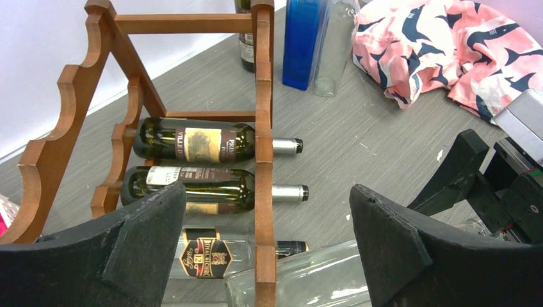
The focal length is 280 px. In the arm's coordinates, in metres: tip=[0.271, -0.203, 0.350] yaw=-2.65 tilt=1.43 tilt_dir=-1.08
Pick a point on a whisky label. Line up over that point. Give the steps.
Whisky label: at (206, 255)
Where the gripper would land: (268, 233)
Offset right in the picture ≈ -0.087 m
Offset up in the picture ≈ 0.018 m, ignoring height (the point only appears below the landing spot because of the viewpoint)
Picture right, in the arm's axes = (cos(yaw), sin(yaw)) = (cos(-2.65), sin(-2.65)) = (-0.882, -0.472)
Picture up, in the arm's axes = (-sin(yaw), cos(yaw)) = (0.472, -0.882)
Move = offset right · picture right + offset up · picture up = -0.087 · (-0.882, -0.472) + 0.018 · (0.472, -0.882) = (0.085, 0.025) m
New position = tip + move = (0.271, -0.203) + (0.085, 0.025) = (0.356, -0.178) m
Length of the move = √(0.085² + 0.025²) = 0.089 m
Lined up before moving (within 0.02 m)? 0.089 ≥ 0.02, so no
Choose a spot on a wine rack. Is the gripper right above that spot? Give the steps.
Wine rack: at (110, 25)
Where the gripper would land: (268, 233)
Offset right in the picture ≈ -0.204 m
Offset up in the picture ≈ 0.263 m
Picture right, in the arm's axes = (cos(yaw), sin(yaw)) = (cos(-2.65), sin(-2.65)) = (-0.882, -0.472)
Picture up, in the arm's axes = (-sin(yaw), cos(yaw)) = (0.472, -0.882)
Move = offset right · picture right + offset up · picture up = -0.204 · (-0.882, -0.472) + 0.263 · (0.472, -0.882) = (0.304, -0.136) m
New position = tip + move = (0.271, -0.203) + (0.304, -0.136) = (0.575, -0.339) m
Length of the move = √(0.304² + (-0.136)²) = 0.333 m
Lined up (within 0.02 m)? 0.333 ≥ 0.02, so no
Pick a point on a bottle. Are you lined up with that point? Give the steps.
Bottle: at (172, 139)
Where the gripper would land: (268, 233)
Offset right in the picture ≈ -0.162 m
Offset up in the picture ≈ 0.201 m
Picture right, in the arm's axes = (cos(yaw), sin(yaw)) = (cos(-2.65), sin(-2.65)) = (-0.882, -0.472)
Picture up, in the arm's axes = (-sin(yaw), cos(yaw)) = (0.472, -0.882)
Move = offset right · picture right + offset up · picture up = -0.162 · (-0.882, -0.472) + 0.201 · (0.472, -0.882) = (0.238, -0.101) m
New position = tip + move = (0.271, -0.203) + (0.238, -0.101) = (0.509, -0.304) m
Length of the move = √(0.238² + (-0.101)²) = 0.259 m
Lined up (within 0.02 m)? 0.259 ≥ 0.02, so no
